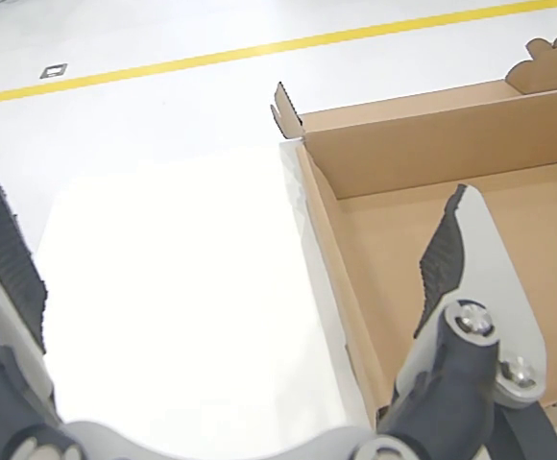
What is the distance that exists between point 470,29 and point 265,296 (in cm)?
201.5

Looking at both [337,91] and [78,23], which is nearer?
[337,91]

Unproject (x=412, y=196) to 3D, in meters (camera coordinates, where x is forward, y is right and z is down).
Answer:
(0.414, 0.115, -0.030)

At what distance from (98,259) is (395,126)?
281mm

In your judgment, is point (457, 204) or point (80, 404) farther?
point (80, 404)

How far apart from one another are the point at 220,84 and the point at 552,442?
75.43 inches

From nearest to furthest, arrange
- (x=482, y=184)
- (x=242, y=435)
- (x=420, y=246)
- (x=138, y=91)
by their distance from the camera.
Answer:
(x=242, y=435) → (x=420, y=246) → (x=482, y=184) → (x=138, y=91)

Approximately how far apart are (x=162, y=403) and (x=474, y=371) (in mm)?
276

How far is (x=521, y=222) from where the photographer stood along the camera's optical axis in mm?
385

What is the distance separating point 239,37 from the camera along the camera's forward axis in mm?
2122

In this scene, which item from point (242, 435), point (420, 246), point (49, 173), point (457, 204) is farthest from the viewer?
point (49, 173)

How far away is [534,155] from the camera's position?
419mm

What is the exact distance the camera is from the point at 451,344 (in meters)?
0.08

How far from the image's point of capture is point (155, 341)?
34.6 cm

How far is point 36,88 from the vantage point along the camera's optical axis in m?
2.00

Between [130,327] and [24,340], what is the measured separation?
0.28 metres

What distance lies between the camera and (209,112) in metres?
1.75

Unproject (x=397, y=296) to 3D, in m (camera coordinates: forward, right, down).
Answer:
(0.349, 0.083, 0.046)

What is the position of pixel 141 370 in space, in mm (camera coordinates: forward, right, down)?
(330, -97, 99)

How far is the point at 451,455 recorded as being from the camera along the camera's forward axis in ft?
0.24

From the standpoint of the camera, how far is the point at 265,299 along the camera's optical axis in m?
0.37

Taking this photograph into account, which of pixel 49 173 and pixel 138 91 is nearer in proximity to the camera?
pixel 49 173

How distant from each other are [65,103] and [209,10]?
97.9 centimetres
